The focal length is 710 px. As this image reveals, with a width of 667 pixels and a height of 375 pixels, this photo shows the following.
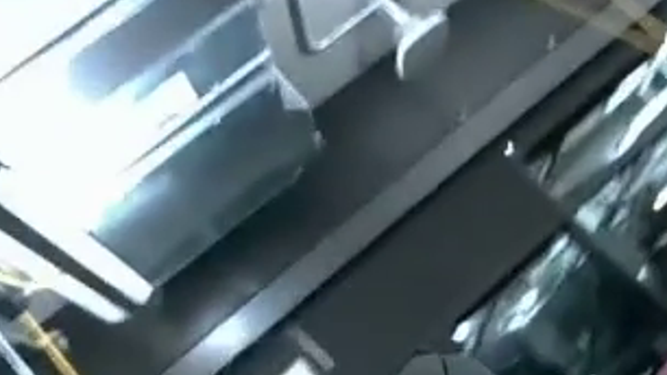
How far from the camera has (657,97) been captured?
3727mm

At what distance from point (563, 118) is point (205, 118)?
1.910 meters

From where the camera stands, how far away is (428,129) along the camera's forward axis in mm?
3930

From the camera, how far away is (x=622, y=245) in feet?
12.010

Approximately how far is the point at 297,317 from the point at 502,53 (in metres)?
1.866

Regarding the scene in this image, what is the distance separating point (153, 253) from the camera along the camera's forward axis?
3.883m

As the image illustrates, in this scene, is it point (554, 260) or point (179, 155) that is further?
point (554, 260)

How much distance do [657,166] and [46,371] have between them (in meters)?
3.517

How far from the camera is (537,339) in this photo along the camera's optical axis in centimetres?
382.1

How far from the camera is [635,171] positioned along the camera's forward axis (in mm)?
3727

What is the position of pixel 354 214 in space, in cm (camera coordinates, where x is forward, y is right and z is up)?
(388.5, 12.2, -15.6)

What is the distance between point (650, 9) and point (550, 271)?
1.523 m

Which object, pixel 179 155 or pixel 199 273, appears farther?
pixel 199 273

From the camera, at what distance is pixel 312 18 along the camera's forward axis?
11.459ft

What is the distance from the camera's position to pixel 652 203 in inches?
144.06

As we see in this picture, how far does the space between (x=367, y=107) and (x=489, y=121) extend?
68.3 centimetres

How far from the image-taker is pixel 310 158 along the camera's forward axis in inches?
156.65

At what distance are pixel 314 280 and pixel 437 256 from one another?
0.723 meters

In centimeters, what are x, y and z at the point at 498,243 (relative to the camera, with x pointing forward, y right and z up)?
(398.2, 94.8, -32.2)

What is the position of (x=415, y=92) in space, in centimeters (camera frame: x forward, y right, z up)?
(399.9, 46.6, 52.1)
